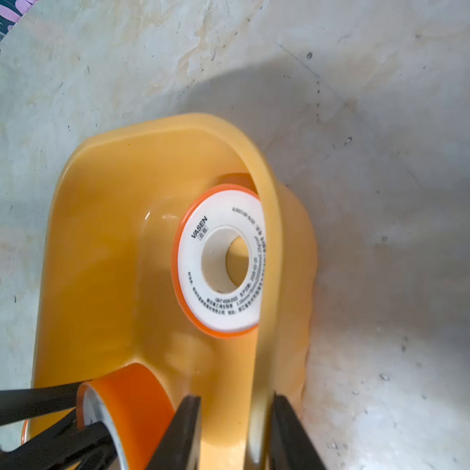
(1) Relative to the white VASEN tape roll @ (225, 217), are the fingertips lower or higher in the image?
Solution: lower
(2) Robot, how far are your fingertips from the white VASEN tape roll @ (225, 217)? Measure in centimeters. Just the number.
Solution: 7.7
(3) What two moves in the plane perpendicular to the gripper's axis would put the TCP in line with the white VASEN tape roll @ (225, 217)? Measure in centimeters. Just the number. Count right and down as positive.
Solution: [0.1, -4.0]
